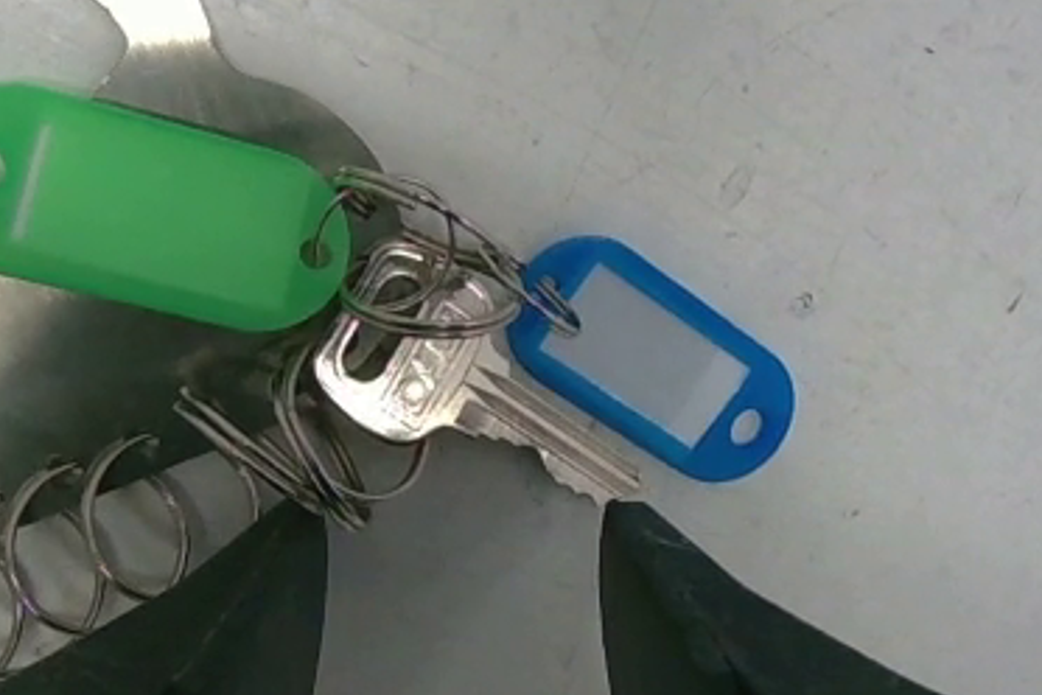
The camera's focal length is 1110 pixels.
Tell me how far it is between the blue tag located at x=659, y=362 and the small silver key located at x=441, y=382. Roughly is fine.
32 millimetres
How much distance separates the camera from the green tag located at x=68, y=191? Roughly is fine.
125 millimetres
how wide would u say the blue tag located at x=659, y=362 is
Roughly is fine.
22 millimetres
